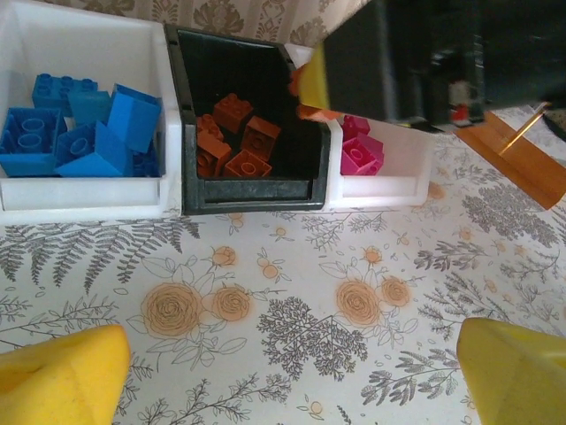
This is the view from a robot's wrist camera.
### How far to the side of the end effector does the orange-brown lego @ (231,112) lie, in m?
Probably 0.059 metres left.

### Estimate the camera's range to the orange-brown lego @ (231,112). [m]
Somewhere near 0.355 metres.

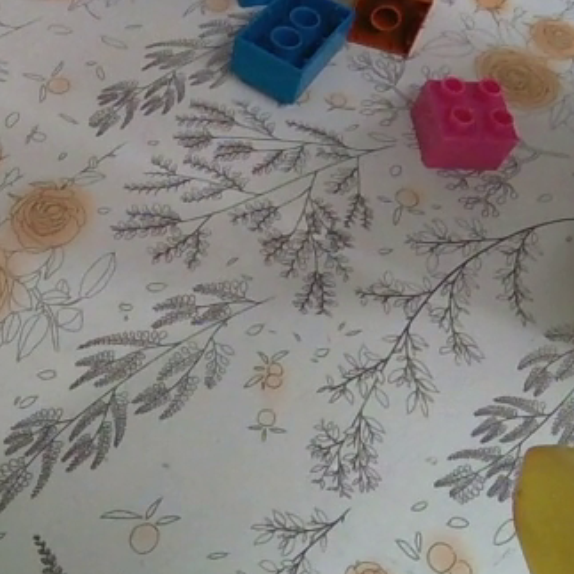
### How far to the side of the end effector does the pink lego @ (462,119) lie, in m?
Probably 0.106 metres right.

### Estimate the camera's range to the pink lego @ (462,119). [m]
Somewhere near 0.271 metres.

